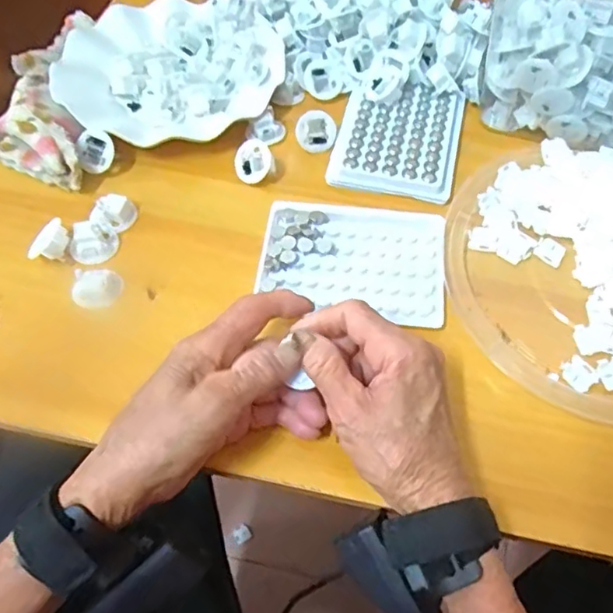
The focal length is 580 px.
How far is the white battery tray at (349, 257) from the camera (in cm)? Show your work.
Edges: (259, 257), (444, 277)
True size ≈ 13.6 cm
Apparent size = √((444 - 259)² + (277 - 257)²) = 186 px
Distance = focal length × true size / apparent size = 580 × 13.6 / 186 = 42.4 cm
